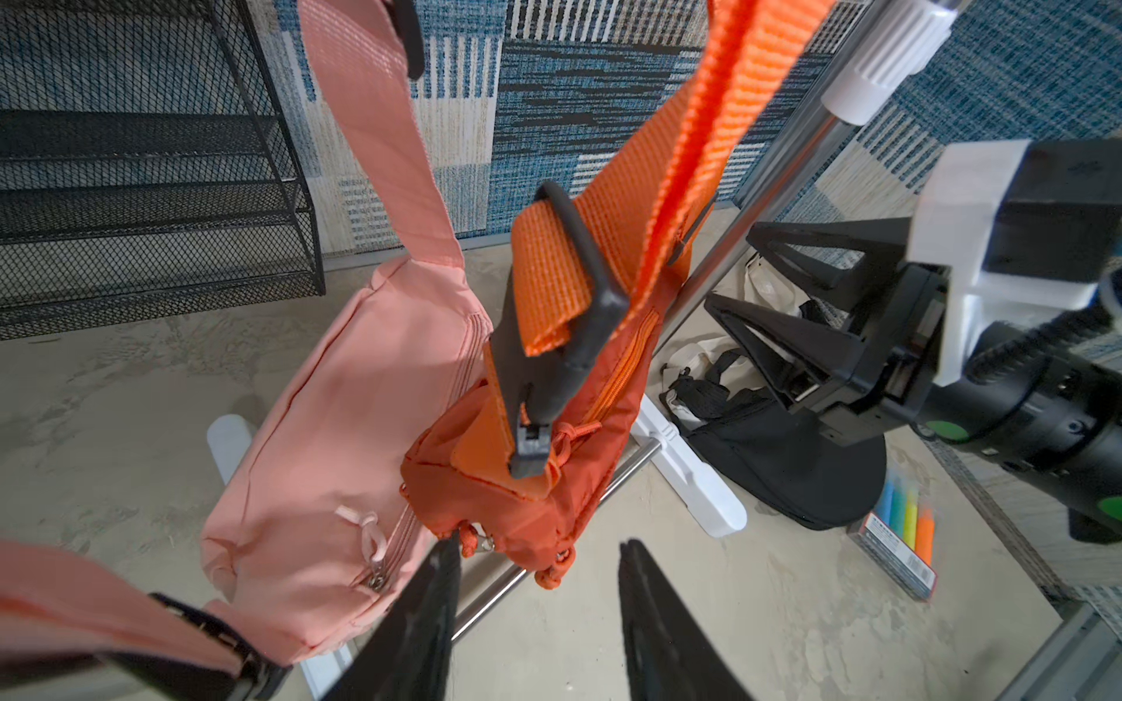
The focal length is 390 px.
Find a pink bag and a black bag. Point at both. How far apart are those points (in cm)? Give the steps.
Pink bag: at (317, 544), depth: about 24.0 cm
Black bag: at (816, 480), depth: about 47.7 cm
Offset in the image plane: about 47.4 cm
Depth offset = 47.7 - 24.0 = 23.7 cm
Total distance = sqrt(offset in the image plane^2 + depth offset^2) = sqrt(47.4^2 + 23.7^2) = 53.0 cm
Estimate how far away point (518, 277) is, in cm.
8.7
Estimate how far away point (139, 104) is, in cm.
33.5
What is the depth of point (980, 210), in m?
0.131
